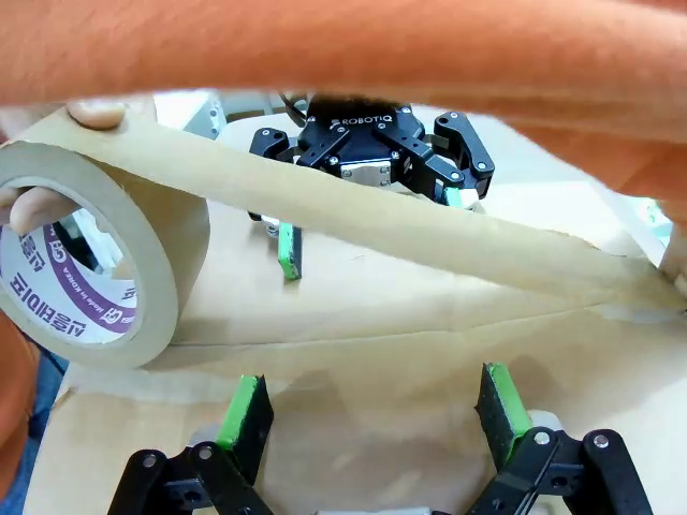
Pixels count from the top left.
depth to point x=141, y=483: 0.087 m.
